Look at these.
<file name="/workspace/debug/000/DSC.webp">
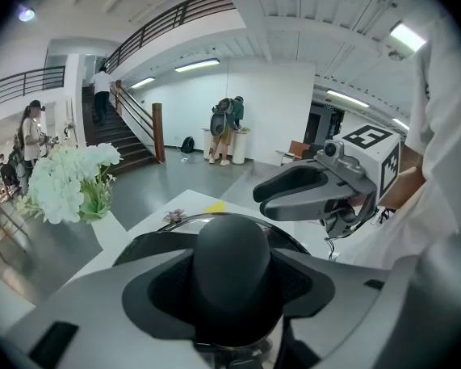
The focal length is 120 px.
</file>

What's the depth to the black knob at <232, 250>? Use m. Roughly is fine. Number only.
0.1
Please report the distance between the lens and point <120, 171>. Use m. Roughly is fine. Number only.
1.8
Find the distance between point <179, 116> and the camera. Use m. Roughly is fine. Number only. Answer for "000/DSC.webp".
3.3
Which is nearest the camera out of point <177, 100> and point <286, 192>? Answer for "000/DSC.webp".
point <286, 192>
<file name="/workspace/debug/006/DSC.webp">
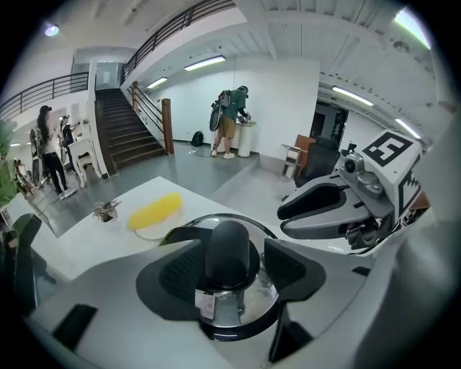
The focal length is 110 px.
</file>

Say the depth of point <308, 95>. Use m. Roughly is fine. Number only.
1.6
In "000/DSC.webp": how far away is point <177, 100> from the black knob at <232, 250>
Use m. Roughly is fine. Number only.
4.3
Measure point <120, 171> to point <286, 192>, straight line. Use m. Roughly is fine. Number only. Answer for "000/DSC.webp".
2.7
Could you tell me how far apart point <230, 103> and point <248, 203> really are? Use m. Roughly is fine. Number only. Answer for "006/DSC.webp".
1.8
